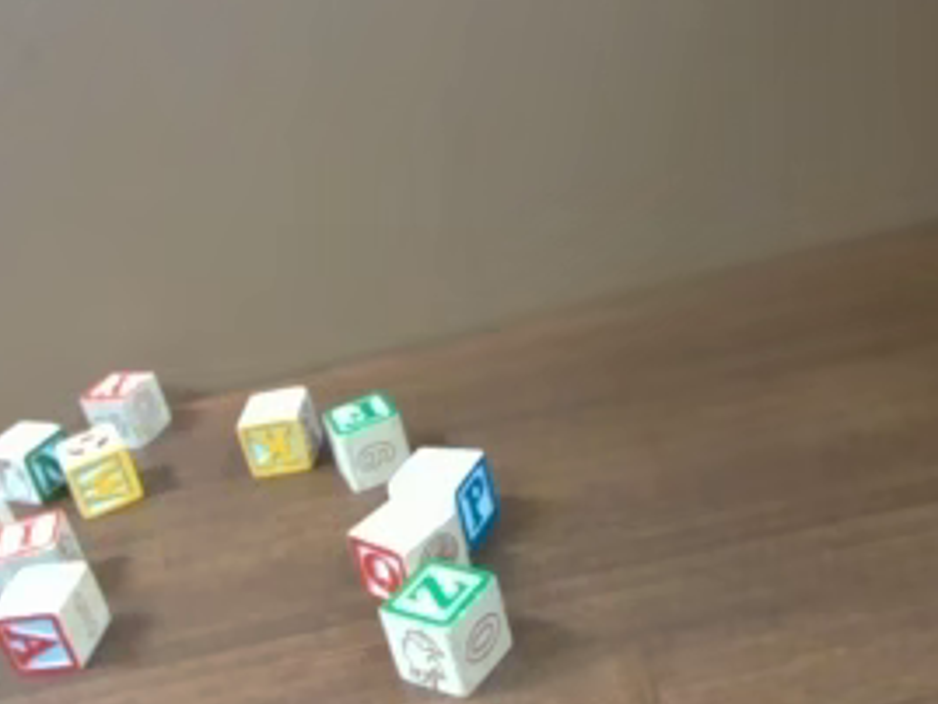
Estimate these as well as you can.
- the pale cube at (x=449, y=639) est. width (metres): 0.047
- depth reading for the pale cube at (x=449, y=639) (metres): 0.371
